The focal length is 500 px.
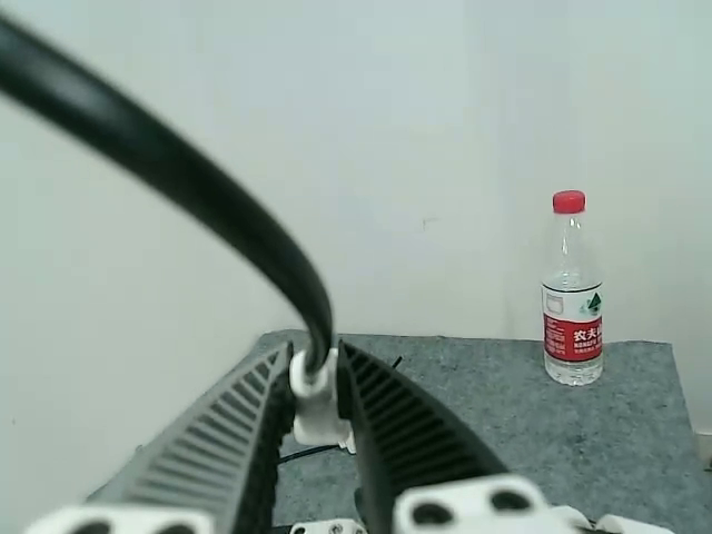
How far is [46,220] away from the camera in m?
0.548

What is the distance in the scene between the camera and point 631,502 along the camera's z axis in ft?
1.417

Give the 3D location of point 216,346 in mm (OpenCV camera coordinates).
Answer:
(-213, 122, 781)

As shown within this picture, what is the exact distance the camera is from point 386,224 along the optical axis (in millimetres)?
730

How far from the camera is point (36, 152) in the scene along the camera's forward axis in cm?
54.1

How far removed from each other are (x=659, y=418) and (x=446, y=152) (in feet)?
1.275

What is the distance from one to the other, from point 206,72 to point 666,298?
69.5 cm

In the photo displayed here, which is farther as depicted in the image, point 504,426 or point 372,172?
point 372,172

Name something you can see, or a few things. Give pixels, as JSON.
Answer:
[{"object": "white two-prong plug", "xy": [317, 416]}]

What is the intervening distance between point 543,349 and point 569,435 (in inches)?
6.77

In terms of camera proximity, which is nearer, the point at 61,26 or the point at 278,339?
the point at 61,26

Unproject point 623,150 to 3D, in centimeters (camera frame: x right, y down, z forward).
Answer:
(31.7, -13.8, 59.2)

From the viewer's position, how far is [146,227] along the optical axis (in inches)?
26.35

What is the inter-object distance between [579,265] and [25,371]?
23.67 inches

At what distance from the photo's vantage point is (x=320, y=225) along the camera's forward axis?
77.2 centimetres

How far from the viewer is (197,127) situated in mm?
743

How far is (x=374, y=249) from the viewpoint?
754 mm

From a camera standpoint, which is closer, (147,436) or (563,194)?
(563,194)
